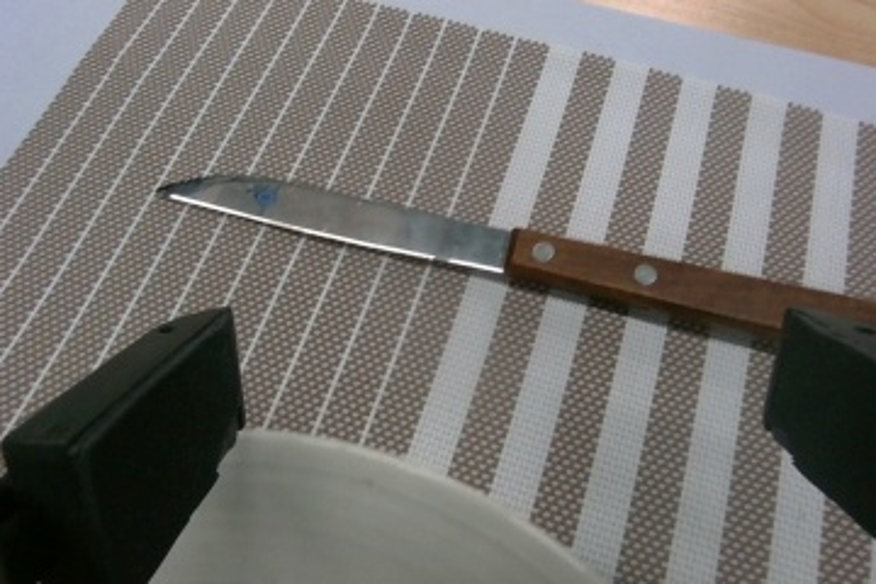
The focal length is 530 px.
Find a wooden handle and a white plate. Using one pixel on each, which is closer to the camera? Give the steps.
Wooden handle: pixel (711, 298), depth ≈ 13.7 cm
White plate: pixel (322, 512), depth ≈ 10.1 cm
Depths: 10.1 < 13.7
Answer: white plate
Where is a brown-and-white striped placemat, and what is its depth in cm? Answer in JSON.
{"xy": [575, 405], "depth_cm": 13.8}
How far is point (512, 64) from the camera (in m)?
0.179
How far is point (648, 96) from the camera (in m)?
0.174
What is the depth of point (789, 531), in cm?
12.7
